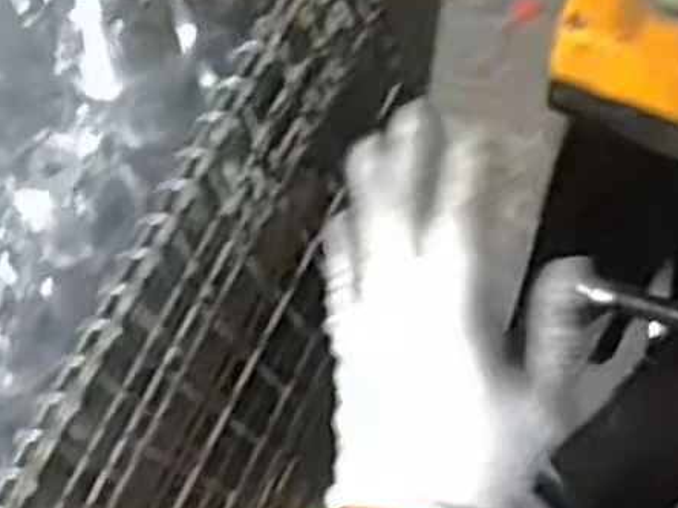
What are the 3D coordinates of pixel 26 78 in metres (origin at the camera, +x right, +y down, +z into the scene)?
(-0.221, -0.123, 0.827)

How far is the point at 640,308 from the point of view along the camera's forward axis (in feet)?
3.031

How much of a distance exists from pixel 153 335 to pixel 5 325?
0.093 metres

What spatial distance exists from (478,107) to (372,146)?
0.280 meters

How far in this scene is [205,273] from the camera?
0.768 m

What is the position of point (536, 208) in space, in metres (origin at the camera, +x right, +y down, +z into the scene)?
(0.141, -0.031, 0.759)

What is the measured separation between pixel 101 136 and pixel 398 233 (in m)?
0.393

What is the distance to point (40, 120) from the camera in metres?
0.847

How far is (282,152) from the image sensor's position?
0.800 metres

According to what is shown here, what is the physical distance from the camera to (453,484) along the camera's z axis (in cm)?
38.5

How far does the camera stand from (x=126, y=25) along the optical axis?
0.736m

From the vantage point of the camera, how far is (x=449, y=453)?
15.38 inches

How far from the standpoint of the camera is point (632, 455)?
103.9cm

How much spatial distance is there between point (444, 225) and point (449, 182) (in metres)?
0.020

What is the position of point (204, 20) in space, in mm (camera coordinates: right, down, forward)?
(-92, -162, 801)

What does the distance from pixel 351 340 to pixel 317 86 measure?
403 mm

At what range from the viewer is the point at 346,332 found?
43.6 cm
